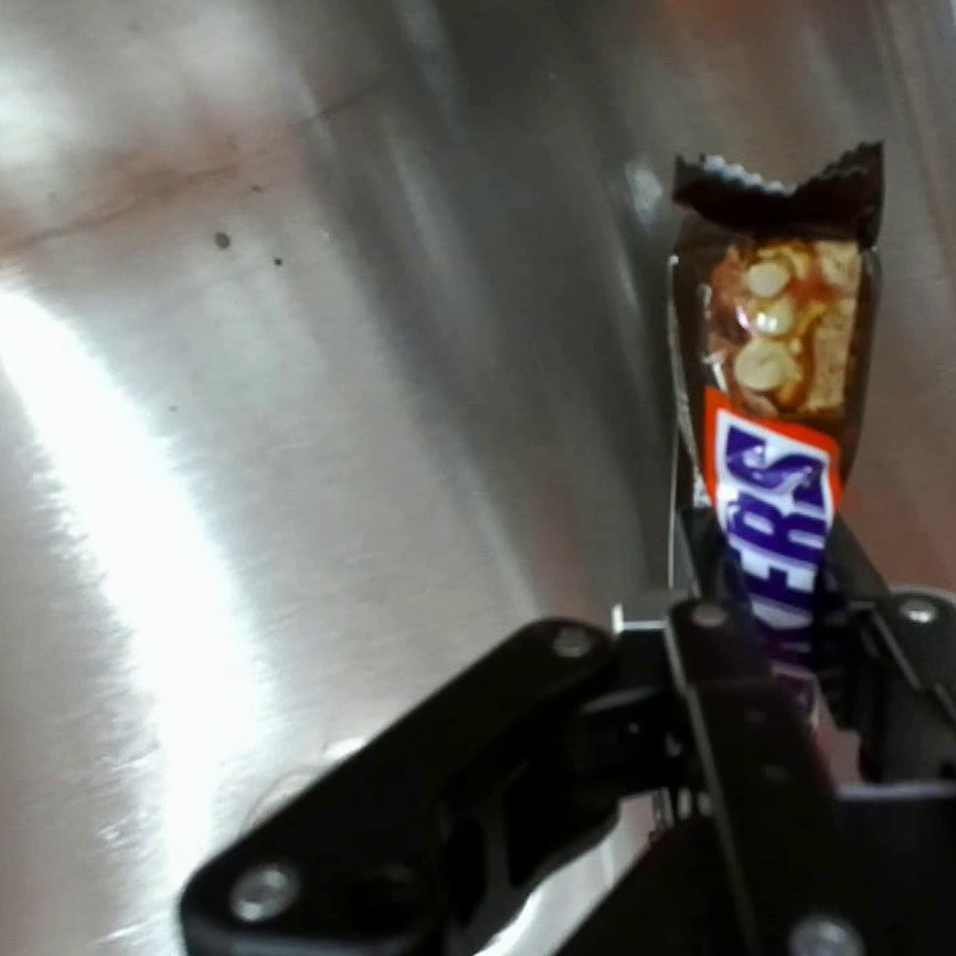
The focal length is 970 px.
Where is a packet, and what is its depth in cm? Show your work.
Location: (772, 260)
Opposite edges: (682, 425), (860, 433)
Span in pixels = sqrt((860 - 682)^2 + (433 - 425)^2) = 178 px
Real span ≈ 2.6 cm
Distance from the camera = focal length * real span / span in pixels = 970 * 2.6 / 178 = 14.2 cm
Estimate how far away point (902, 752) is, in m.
0.117
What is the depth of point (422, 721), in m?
0.104
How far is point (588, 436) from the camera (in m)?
0.195
